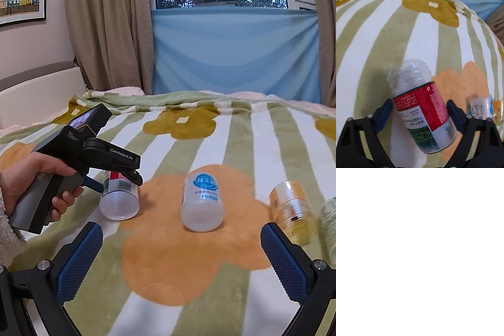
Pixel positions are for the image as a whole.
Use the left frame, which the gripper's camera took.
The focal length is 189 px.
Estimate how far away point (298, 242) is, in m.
0.205
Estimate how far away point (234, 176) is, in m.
0.352
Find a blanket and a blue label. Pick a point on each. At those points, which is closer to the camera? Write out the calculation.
Blanket: pixel (241, 144), depth ≈ 44.9 cm
Blue label: pixel (205, 181), depth ≈ 27.1 cm
Comparison: 27.1 < 44.9
Closer: blue label
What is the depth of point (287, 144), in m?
0.418
